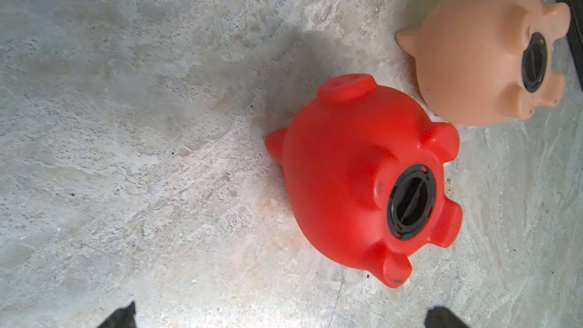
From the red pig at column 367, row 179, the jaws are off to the left as seen in the photo.
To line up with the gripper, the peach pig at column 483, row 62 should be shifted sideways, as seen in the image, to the left.
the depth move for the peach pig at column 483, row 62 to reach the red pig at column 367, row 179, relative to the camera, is closer
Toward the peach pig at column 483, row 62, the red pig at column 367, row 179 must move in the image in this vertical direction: up.
